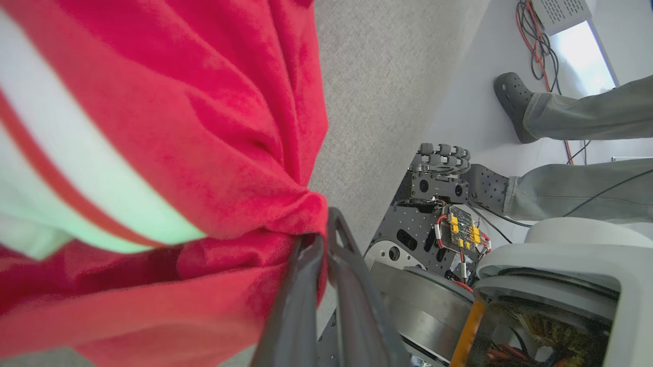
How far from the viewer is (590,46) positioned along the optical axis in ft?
3.764

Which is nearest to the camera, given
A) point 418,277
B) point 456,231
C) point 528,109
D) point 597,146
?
point 418,277

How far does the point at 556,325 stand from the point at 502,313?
5.3 cm

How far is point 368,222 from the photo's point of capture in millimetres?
202

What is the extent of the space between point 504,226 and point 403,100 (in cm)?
79.8

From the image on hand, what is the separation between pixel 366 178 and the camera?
0.623ft

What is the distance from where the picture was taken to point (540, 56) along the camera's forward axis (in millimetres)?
939

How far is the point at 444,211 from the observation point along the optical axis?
53.8 cm

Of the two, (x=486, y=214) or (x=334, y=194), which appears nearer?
(x=334, y=194)

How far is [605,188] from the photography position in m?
0.537

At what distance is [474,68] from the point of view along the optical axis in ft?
2.505

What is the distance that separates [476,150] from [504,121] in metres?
0.184

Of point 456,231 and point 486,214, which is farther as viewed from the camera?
point 486,214

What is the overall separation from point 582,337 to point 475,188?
0.557 metres

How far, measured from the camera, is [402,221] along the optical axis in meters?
0.493

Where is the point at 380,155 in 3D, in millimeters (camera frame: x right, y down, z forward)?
(43, -16, 197)

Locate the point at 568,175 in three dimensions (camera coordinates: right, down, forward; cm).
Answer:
(62.2, 0.0, 61.8)

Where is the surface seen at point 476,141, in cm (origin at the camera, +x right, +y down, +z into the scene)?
(46.4, -10.4, 76.5)

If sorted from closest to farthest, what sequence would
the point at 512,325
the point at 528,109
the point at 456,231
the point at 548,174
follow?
the point at 512,325, the point at 456,231, the point at 548,174, the point at 528,109

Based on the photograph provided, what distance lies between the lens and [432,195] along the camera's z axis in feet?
1.606

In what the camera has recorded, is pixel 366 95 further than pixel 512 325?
No

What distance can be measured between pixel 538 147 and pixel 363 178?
108.1 cm

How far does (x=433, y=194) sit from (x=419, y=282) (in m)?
0.190
